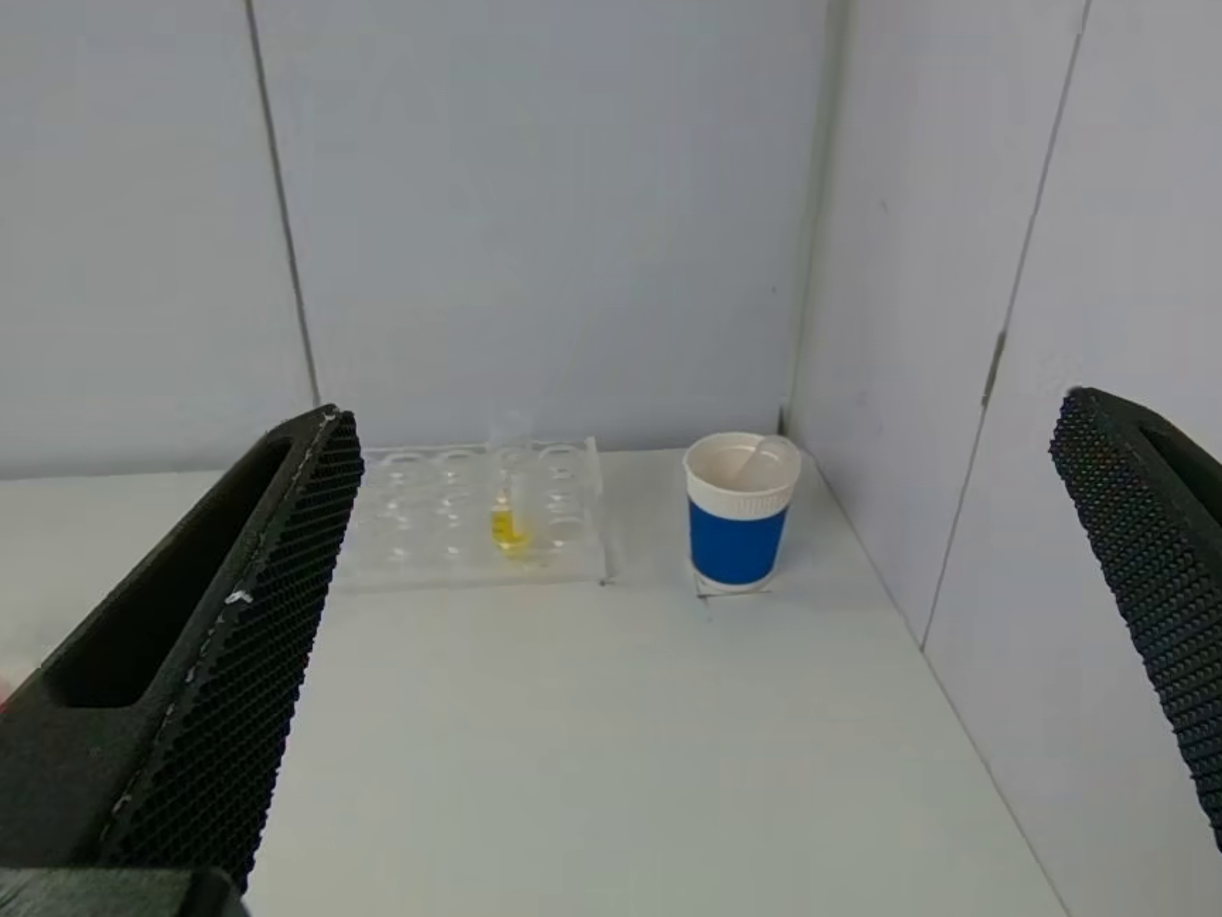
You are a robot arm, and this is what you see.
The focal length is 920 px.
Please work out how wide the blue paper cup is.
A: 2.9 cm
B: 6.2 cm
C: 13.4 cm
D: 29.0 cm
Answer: B
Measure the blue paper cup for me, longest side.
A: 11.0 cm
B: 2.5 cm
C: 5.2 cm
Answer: A
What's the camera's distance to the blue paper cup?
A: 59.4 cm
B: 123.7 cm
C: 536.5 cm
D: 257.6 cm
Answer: A
